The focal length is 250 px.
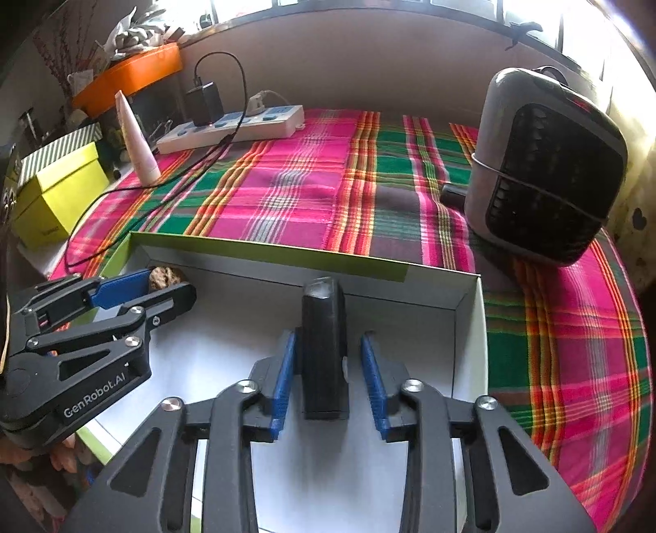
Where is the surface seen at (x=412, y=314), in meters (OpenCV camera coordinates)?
(0.049, 0.022, 0.137)

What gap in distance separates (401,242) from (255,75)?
1.537 feet

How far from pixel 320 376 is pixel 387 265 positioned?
0.060 meters

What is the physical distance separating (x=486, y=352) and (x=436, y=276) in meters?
0.045

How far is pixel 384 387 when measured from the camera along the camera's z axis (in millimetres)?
79

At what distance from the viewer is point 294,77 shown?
37.0cm

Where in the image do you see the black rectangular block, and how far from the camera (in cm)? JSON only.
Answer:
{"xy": [324, 349], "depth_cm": 10.5}

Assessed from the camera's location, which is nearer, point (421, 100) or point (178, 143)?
point (178, 143)

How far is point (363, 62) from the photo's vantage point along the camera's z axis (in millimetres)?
323

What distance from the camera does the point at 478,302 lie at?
0.102 metres

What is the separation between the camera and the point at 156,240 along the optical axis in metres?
0.154

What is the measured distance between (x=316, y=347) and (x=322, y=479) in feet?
0.221

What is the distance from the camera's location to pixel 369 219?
0.615ft

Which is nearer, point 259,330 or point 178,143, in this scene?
point 259,330

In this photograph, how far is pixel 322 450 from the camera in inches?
3.92

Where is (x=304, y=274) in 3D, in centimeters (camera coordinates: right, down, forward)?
(-1.2, 0.0, 14.1)

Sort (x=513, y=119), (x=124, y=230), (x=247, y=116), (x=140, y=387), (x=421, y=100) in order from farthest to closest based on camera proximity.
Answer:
(x=421, y=100) → (x=247, y=116) → (x=124, y=230) → (x=140, y=387) → (x=513, y=119)

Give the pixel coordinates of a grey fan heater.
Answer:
(545, 164)

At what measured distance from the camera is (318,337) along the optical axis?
10.8cm
